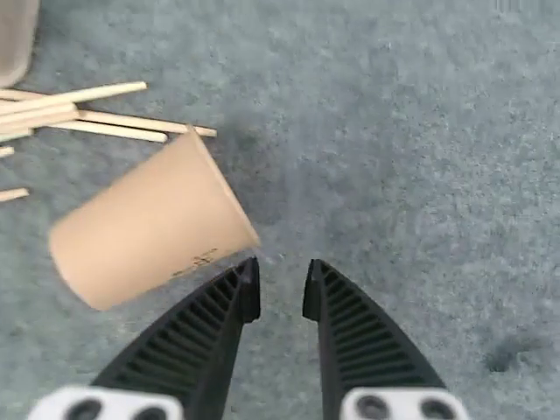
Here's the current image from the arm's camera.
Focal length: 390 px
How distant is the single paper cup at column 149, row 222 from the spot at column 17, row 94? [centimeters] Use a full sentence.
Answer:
The spot at column 17, row 94 and the single paper cup at column 149, row 222 are 13.1 centimetres apart.
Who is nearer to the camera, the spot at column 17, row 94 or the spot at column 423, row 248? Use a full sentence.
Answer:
Between the spot at column 17, row 94 and the spot at column 423, row 248, the one more in the foreground is the spot at column 17, row 94.
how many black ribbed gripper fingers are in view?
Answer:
There are two black ribbed gripper fingers in view.
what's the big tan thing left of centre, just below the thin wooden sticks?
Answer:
a paper cup on its side
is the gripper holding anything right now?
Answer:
No, the gripper is empty.
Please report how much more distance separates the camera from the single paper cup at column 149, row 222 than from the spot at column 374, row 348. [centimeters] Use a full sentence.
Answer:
Behind the spot at column 374, row 348, at a greater camera distance, sits the single paper cup at column 149, row 222, by 9.0 centimetres.
